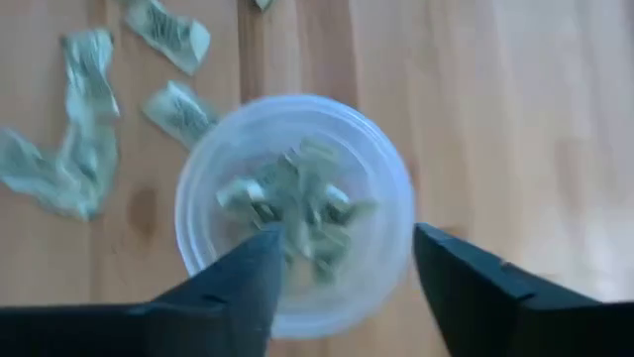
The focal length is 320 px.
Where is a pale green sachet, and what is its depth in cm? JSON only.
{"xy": [176, 110], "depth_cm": 21.7}
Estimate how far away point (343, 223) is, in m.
0.16
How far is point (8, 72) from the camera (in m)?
0.20
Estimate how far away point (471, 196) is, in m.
0.26
